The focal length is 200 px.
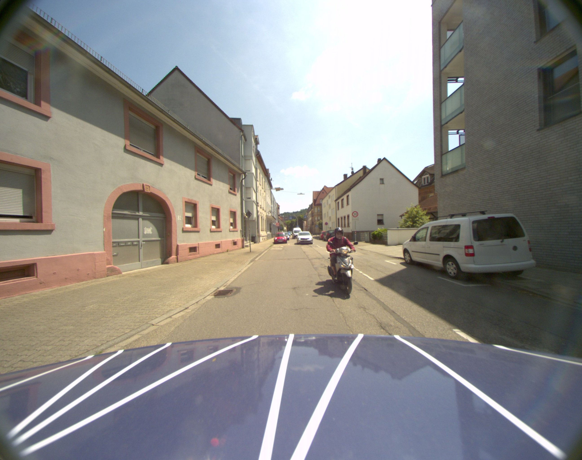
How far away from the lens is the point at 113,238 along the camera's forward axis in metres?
7.34

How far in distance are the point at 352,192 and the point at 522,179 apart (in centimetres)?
2131

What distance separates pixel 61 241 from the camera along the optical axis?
18.7ft

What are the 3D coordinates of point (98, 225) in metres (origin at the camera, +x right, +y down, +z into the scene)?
(-6.25, -0.21, 6.60)

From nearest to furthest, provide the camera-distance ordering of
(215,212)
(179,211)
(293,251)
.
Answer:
(179,211)
(215,212)
(293,251)

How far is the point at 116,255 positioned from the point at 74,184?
269 cm

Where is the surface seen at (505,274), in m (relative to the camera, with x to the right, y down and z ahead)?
(5.36, 1.06, 5.13)

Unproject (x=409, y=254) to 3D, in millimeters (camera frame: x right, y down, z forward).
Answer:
(4861, 915, 8476)

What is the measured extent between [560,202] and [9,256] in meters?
14.7

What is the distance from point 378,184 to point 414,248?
22650 millimetres

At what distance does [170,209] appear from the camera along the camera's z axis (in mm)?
9604

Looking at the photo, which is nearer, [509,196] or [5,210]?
[5,210]

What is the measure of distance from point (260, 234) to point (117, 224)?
19952mm

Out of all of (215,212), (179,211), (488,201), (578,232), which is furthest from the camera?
(215,212)

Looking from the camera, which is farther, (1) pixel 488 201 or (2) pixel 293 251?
(2) pixel 293 251

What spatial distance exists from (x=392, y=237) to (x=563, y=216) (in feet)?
35.4

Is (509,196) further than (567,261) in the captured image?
Yes

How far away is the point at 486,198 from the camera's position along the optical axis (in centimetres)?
846

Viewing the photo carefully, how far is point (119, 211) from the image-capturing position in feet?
24.8

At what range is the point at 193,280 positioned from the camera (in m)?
7.05

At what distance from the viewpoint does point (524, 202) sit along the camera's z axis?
7050mm

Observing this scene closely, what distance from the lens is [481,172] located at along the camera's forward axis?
28.3 ft

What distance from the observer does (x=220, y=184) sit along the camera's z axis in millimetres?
14253
